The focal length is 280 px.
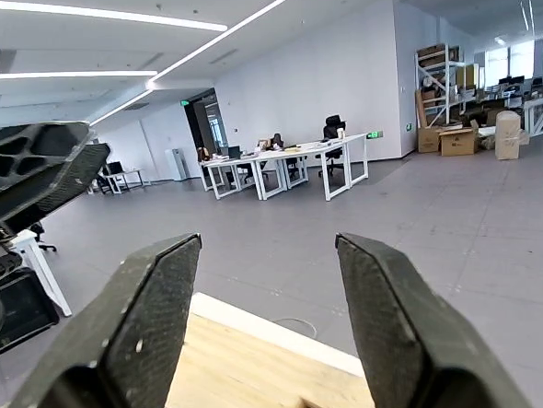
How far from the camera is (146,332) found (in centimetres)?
6.0

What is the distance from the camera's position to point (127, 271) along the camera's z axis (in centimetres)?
6.6

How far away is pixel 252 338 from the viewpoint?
479 mm

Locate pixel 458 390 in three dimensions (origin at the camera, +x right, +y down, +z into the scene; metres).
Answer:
(0.033, 0.032, 0.046)

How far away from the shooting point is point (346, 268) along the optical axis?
91mm

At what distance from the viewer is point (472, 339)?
5.1 centimetres

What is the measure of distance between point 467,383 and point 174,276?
6.8 centimetres

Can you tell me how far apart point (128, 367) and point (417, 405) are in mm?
58

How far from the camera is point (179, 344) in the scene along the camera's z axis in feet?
0.257

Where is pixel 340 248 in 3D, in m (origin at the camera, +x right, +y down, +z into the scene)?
(0.024, 0.016, 0.097)

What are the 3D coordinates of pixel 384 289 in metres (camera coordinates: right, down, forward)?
(0.026, 0.020, 0.063)

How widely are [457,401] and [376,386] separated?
24mm

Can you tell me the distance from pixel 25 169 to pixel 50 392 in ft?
0.329

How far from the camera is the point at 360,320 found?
0.077 metres

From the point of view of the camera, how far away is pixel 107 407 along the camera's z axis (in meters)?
0.051

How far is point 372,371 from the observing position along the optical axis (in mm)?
69
